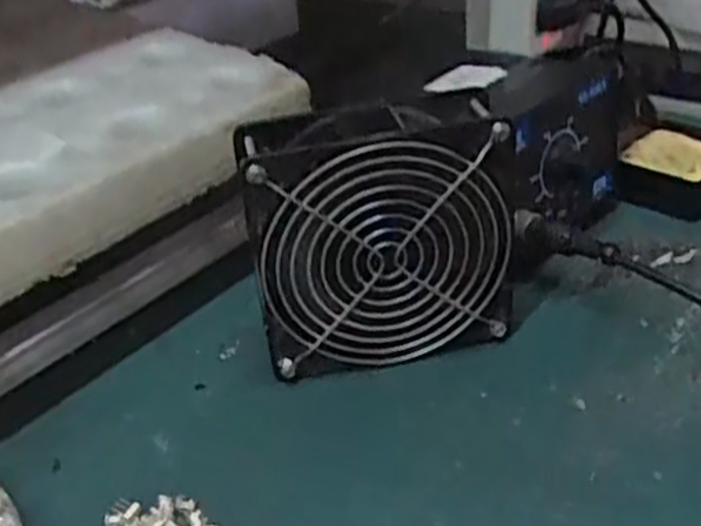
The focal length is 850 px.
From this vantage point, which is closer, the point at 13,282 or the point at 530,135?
the point at 13,282

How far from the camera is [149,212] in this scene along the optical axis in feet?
1.328

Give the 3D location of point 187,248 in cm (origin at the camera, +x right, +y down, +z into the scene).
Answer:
(-9.7, -0.9, 50.6)

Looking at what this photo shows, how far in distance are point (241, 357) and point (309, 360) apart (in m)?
0.041

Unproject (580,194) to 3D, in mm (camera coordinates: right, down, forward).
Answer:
(127, -38, 474)

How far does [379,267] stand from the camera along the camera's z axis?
383mm

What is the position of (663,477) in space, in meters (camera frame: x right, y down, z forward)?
(0.125, 0.086, 0.345)

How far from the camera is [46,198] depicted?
361 mm

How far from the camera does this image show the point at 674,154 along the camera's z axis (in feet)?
1.736

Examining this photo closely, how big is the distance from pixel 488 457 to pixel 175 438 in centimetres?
13.8

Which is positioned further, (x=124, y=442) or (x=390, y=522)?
(x=124, y=442)

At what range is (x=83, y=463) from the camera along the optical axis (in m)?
0.374

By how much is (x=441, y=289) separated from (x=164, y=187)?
0.142m

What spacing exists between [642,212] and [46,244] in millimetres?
335

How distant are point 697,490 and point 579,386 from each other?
0.231 ft

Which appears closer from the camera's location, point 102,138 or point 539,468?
point 539,468

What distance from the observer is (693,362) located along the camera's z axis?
0.402 m

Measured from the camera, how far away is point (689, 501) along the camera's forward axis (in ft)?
1.104

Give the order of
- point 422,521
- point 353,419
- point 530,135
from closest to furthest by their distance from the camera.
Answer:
point 422,521 < point 353,419 < point 530,135

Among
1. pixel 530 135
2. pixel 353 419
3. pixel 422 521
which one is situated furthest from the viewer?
pixel 530 135

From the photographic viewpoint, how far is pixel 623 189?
1.651ft

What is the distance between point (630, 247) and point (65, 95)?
1.051 ft

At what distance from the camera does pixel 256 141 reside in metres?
0.376
